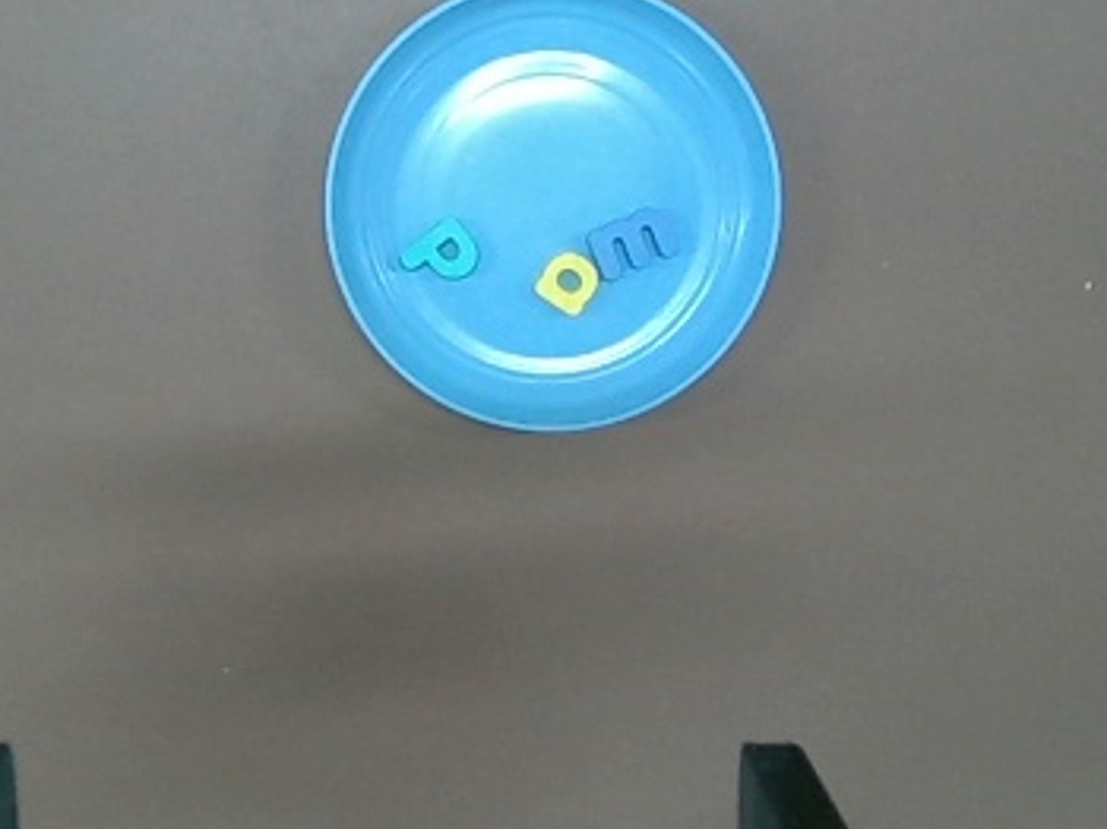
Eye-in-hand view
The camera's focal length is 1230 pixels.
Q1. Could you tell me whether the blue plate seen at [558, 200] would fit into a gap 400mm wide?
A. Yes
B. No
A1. A. Yes

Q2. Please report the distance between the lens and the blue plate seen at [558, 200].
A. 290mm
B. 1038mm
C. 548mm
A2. C. 548mm

